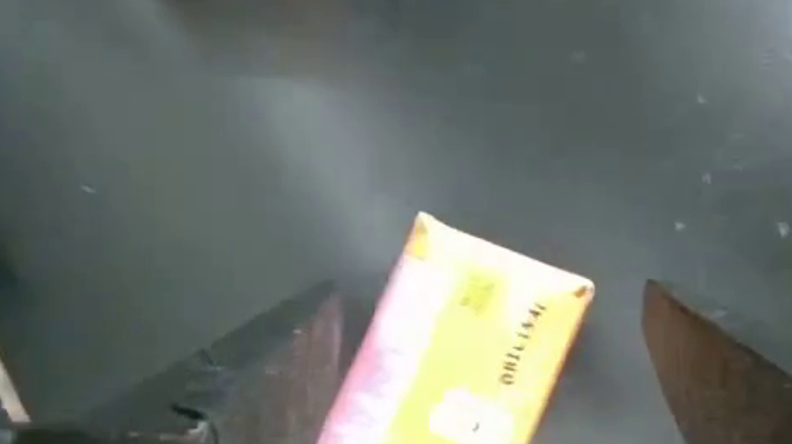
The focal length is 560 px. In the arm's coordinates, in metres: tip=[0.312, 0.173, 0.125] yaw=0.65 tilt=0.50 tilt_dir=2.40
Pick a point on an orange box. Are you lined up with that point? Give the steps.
Orange box: pixel (435, 414)
Spot straight below the gripper: (507, 308)
Error right in the picture ≈ -0.014 m
Error up in the picture ≈ -0.021 m
Picture right, in the arm's axes = (cos(yaw), sin(yaw)) = (cos(0.65), sin(0.65)) = (0.796, 0.605)
Picture up, in the arm's axes = (-sin(yaw), cos(yaw)) = (-0.605, 0.796)
Move = error right × picture right + error up × picture up = -0.014 × (0.796, 0.605) + (-0.021) × (-0.605, 0.796) = (0.002, -0.025) m
New position = tip + move = (0.312, 0.173) + (0.002, -0.025) = (0.314, 0.148) m
Length of the move = √(0.002² + (-0.025)²) = 0.025 m
Lined up (within 0.02 m)? 0.025 ≥ 0.02, so no
